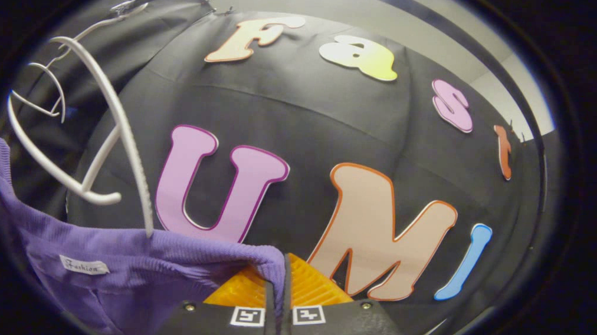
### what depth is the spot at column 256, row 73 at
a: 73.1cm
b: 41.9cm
b

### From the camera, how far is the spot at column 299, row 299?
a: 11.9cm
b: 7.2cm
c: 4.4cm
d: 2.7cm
b

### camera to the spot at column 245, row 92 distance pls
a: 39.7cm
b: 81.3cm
a

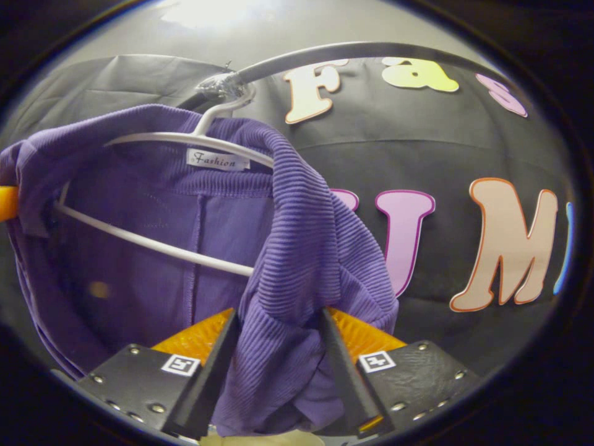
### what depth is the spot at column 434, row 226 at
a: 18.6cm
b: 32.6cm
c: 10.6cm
b

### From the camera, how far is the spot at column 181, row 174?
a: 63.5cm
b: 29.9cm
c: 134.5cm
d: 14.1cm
d

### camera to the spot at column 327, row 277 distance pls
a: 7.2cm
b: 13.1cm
b

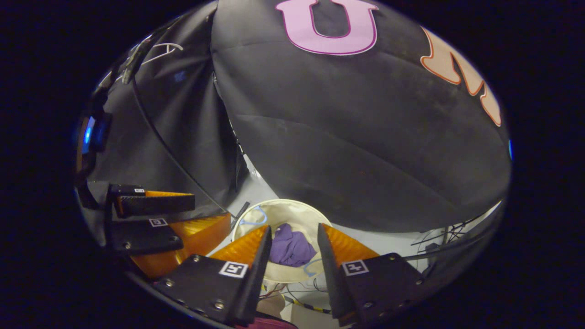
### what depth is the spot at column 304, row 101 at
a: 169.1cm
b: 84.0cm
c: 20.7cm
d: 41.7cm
d

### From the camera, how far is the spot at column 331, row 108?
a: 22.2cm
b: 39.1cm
b

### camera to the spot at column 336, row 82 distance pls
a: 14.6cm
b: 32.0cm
b

